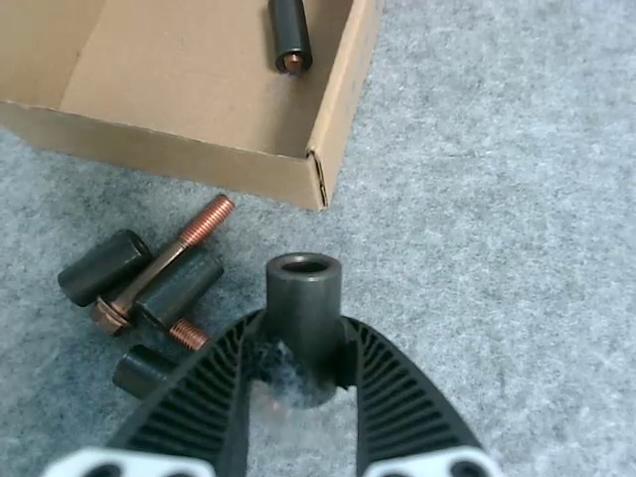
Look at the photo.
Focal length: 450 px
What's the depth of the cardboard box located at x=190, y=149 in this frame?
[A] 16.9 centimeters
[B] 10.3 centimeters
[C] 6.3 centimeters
[A] 16.9 centimeters
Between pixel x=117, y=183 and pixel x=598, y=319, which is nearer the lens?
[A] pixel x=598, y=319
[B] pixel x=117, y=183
[A] pixel x=598, y=319
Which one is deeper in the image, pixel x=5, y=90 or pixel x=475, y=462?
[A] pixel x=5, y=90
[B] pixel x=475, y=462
[A] pixel x=5, y=90
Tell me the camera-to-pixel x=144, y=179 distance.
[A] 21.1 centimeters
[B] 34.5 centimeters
[A] 21.1 centimeters
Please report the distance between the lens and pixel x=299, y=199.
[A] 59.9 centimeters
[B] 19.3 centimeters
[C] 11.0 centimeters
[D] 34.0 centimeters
[B] 19.3 centimeters
